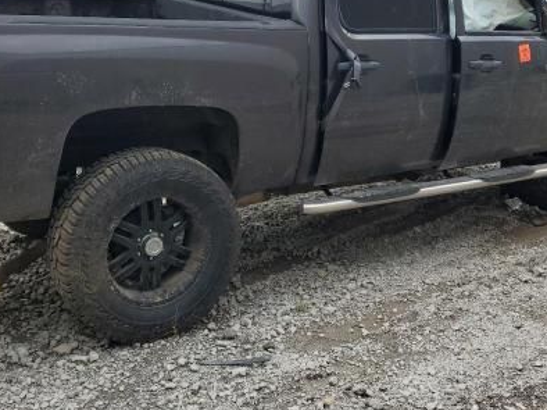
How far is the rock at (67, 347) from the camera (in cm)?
334.0
